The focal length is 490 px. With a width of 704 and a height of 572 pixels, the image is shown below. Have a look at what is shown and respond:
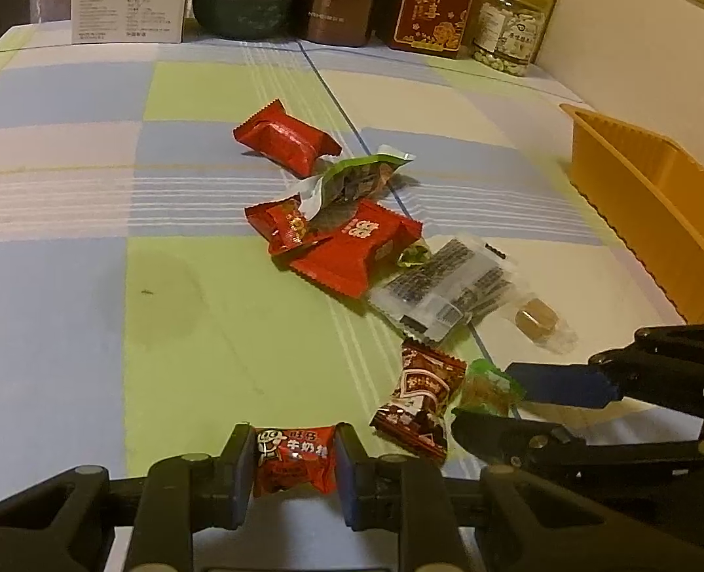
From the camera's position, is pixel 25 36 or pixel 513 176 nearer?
pixel 513 176

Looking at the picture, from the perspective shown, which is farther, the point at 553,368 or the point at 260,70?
the point at 260,70

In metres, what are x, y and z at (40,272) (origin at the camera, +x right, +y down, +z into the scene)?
(-0.156, -0.009, 0.212)

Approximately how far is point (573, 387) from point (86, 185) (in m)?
0.29

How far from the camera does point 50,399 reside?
0.546ft

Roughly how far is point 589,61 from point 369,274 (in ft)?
2.24

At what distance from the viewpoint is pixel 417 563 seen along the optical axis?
63mm

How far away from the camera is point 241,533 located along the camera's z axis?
0.500ft

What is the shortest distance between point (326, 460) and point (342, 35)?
0.57 meters

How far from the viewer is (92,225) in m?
0.24

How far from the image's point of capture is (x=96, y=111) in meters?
0.34

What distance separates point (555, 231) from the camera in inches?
14.07

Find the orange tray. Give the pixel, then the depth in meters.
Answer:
[703,225], 0.434 meters

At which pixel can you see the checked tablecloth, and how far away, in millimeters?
(2,310), 189 millimeters

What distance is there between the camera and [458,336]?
25.2 cm

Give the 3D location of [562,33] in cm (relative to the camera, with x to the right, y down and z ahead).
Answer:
(37.8, -44.0, 71.8)

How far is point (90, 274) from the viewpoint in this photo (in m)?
0.22

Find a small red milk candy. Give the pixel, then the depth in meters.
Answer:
(292,457), 0.143 meters

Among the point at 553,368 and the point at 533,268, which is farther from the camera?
the point at 533,268

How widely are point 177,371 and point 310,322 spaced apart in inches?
2.71
